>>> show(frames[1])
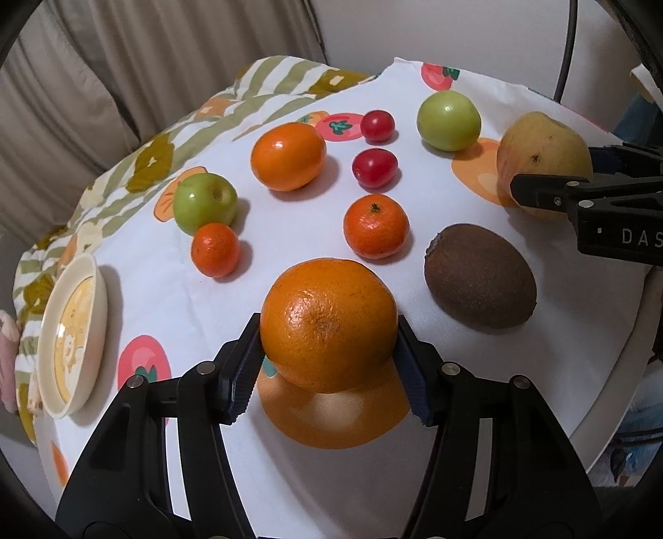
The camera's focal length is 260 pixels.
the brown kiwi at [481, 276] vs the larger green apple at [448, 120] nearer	The brown kiwi.
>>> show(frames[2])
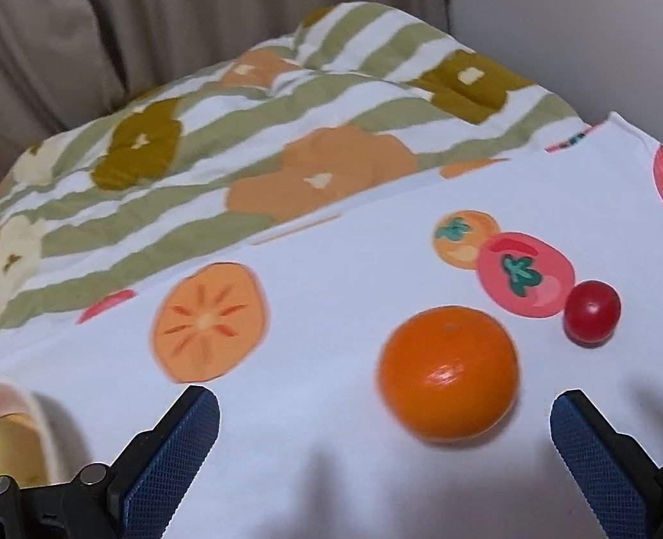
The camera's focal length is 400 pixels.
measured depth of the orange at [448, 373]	14.0 centimeters.
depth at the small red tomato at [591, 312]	16.3 centimeters.
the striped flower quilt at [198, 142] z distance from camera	68.0 centimeters.
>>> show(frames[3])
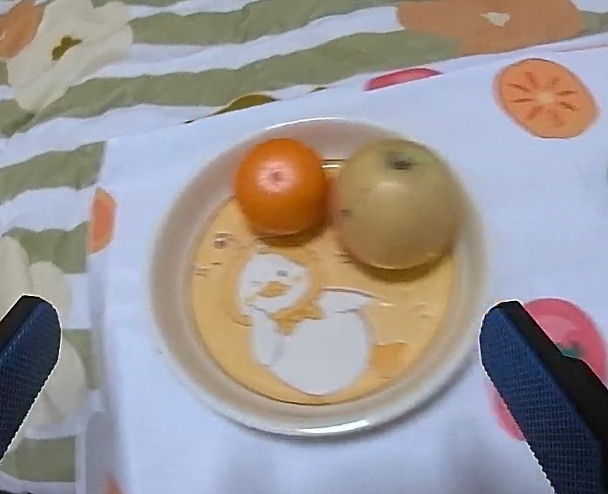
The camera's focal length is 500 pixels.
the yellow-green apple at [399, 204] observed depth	24.6 centimeters.
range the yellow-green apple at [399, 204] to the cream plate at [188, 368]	13.7 centimeters.
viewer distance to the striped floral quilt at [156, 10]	74.4 centimeters.
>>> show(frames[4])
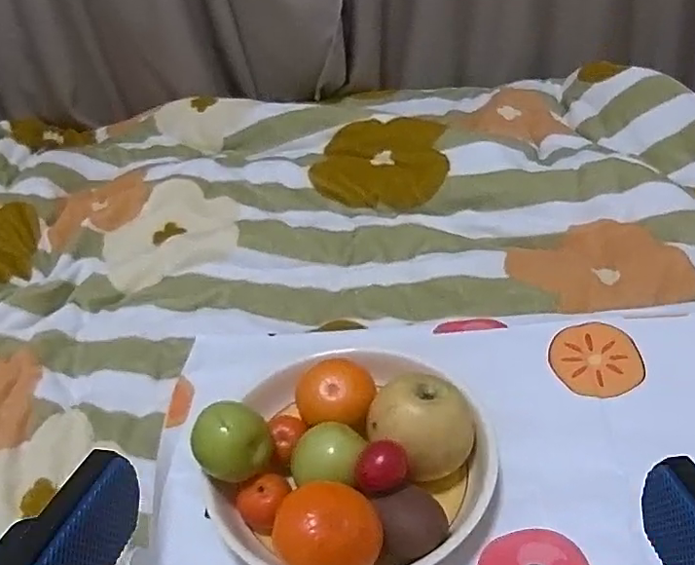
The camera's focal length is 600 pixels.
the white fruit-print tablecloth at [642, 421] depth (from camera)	40.6 centimeters.
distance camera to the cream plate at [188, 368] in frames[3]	25.2 centimeters.
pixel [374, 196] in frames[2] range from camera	29.4 centimeters.
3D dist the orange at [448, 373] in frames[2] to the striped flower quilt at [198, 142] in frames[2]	67.3 centimeters.
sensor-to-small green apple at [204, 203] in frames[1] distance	16.5 centimeters.
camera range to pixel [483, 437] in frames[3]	24.1 centimeters.
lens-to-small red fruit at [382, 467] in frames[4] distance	34.3 centimeters.
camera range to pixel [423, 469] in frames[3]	23.8 centimeters.
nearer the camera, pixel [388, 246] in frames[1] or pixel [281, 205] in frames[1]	Pixel [388, 246] in frames[1].
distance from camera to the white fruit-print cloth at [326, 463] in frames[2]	17.1 centimeters.
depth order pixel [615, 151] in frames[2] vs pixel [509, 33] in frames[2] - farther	Pixel [509, 33] in frames[2].
